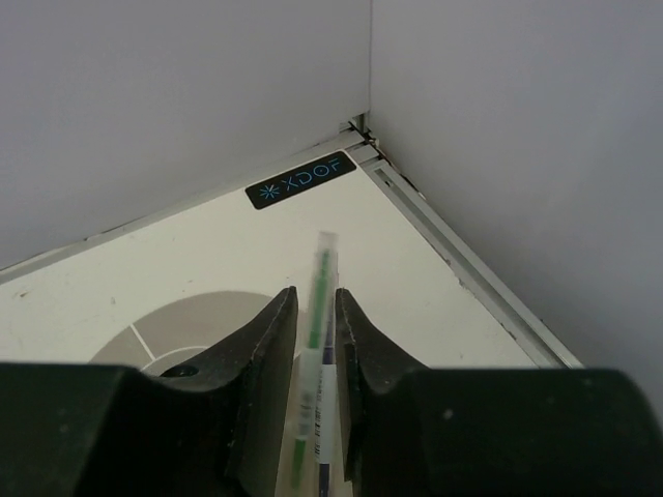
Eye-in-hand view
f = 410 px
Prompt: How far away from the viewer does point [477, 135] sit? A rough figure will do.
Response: 32 cm

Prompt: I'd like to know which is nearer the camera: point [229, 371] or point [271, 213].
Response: point [229, 371]

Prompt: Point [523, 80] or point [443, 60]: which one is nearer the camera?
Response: point [523, 80]

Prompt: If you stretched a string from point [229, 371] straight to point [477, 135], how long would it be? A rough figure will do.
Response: 31 cm

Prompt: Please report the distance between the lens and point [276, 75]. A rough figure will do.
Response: 38 cm

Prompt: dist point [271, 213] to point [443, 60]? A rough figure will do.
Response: 20 cm

